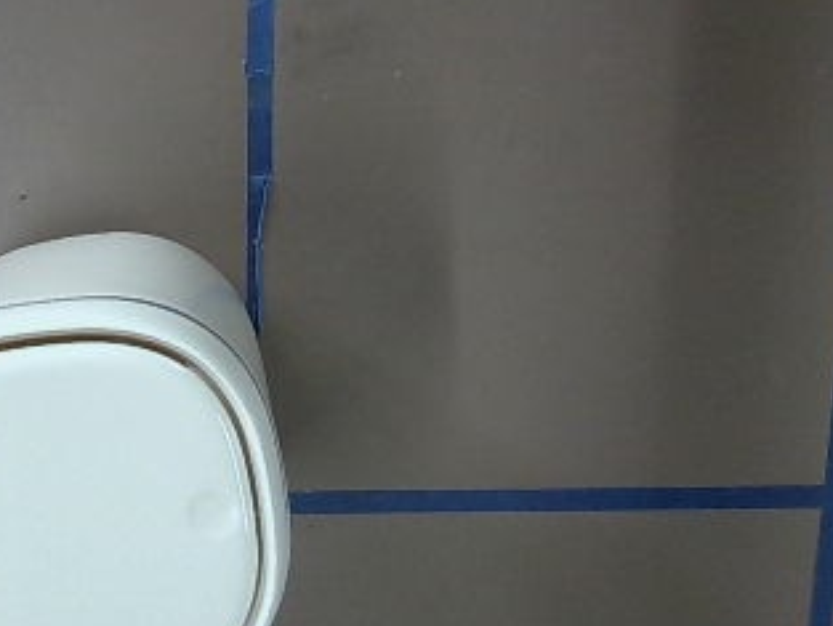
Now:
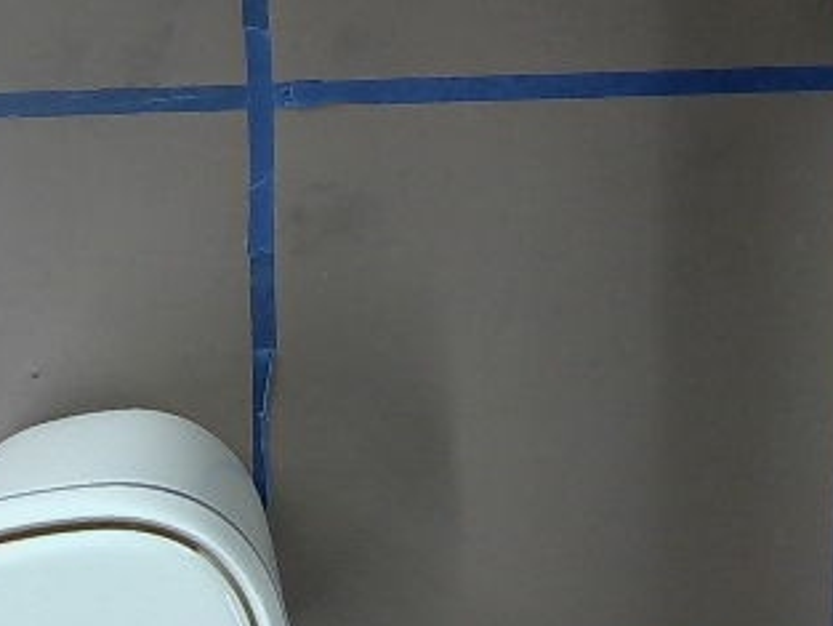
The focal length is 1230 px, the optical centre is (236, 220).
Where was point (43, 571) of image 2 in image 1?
[28, 381]
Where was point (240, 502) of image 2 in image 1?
[232, 324]
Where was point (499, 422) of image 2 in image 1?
[499, 253]
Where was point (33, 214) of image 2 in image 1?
[20, 27]
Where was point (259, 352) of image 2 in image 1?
[254, 178]
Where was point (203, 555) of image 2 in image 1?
[192, 370]
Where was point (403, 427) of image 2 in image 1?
[401, 257]
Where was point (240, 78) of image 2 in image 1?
out of view
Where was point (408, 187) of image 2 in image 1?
[415, 7]
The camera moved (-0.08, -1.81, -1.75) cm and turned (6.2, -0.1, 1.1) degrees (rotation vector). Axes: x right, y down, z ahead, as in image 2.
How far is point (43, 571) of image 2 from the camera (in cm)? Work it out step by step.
Same point in image 1: (28, 381)
Lens distortion: small
Without the rotation = (28, 381) rotated by (-6.2, 0.1, -1.1) degrees = (30, 523)
Parallax in y = 523 - 571 = -48 px
Pixels from centre = 523 - 220 = 303 px
Depth = (focal length · move down - pixels from centre · move ahead) / parallax = (1230 · (-1.81) - 303 · (-1.75)) / (-48) = (-2226.3 - (-530.25)) / (-48) = -1696.05 / (-48) = 35.3 cm
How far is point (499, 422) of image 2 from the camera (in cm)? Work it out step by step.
Same point in image 1: (499, 253)
Lens distortion: small
Without the rotation = (499, 253) rotated by (-6.2, 0.1, -1.1) degrees = (505, 382)
Parallax in y = 382 - 422 = -40 px
Pixels from centre = 382 - 220 = 162 px
Depth = (focal length · move down - pixels from centre · move ahead) / parallax = (1230 · (-1.81) - 162 · (-1.75)) / (-40) = (-2226.3 - (-283.5)) / (-40) = -1942.8 / (-40) = 48.6 cm
